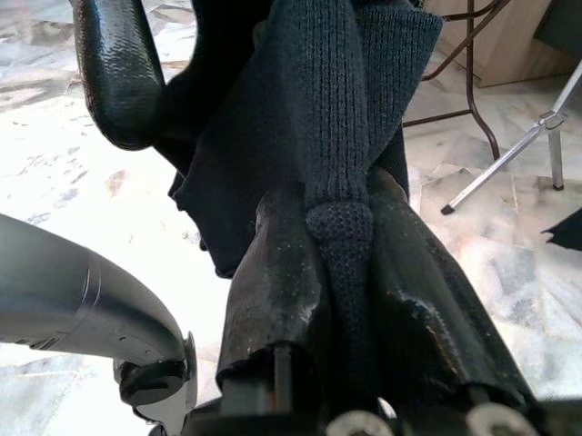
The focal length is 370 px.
### Quick one: the spot at (403, 80) or the spot at (25, 322), which is farther out from the camera?
spot at (25, 322)

### Compare the spot at (125, 202) with the spot at (152, 342): which one is closer to the camera?
spot at (152, 342)

### Using depth, how far is the spot at (152, 342) from the spot at (344, 246)? Give it in centimetres. Just the number.
38.1

### Range to the spot at (344, 246)? Give it in centimetres. Just the number.
6.3

### 55 cm: is the spot at (139, 322) farther than that from the camera?
no

